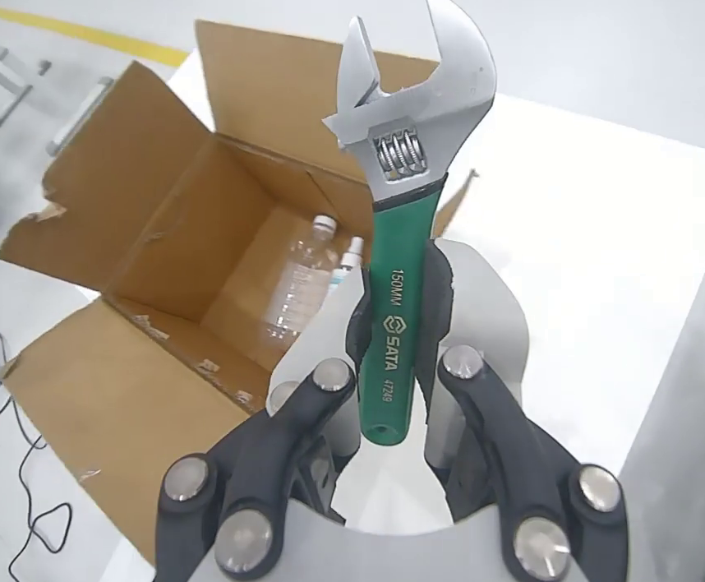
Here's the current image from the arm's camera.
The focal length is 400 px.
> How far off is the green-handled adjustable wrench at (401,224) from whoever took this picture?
Looks like 4.5 inches.
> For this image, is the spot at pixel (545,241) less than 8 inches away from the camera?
No
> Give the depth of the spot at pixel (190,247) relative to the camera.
21.2 inches.
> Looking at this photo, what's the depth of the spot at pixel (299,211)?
The spot at pixel (299,211) sits about 23.8 inches away.
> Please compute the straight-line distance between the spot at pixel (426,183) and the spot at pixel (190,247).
19.3 inches
